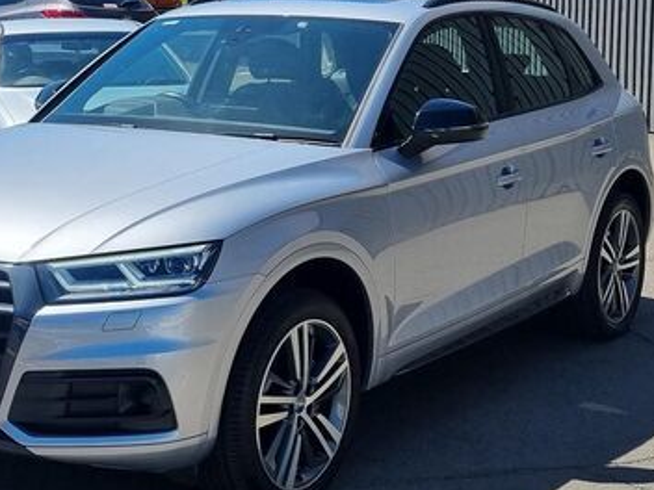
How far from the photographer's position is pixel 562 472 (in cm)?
529

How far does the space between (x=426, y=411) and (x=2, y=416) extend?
2266 mm

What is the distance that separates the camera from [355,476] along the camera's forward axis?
203 inches

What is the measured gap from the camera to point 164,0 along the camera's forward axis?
3361 centimetres

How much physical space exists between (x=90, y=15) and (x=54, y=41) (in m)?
8.19

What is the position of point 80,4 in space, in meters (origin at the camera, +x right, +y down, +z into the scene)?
(-3.46, -3.39, 19.70)

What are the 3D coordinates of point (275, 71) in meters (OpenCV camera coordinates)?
(-0.20, -0.70, 5.65)

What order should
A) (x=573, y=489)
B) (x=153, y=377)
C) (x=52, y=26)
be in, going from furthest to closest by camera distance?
(x=52, y=26) > (x=573, y=489) > (x=153, y=377)

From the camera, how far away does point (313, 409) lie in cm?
479

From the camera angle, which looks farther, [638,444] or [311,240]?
[638,444]

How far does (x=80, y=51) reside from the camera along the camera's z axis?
448 inches

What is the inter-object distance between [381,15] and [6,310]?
233 cm

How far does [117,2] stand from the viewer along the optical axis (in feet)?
65.7

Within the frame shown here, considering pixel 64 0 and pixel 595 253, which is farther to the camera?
pixel 64 0

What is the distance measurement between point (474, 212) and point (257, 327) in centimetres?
152

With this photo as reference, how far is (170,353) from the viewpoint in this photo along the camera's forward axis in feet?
13.6

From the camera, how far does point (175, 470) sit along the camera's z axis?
4.46 metres

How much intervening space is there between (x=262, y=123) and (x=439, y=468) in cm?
146

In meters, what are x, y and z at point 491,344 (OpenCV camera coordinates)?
(0.82, 0.50, 7.16)

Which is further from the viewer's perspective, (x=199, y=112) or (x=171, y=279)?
(x=199, y=112)

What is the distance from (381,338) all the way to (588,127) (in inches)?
84.8

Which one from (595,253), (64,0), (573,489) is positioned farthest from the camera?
(64,0)

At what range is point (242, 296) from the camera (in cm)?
433
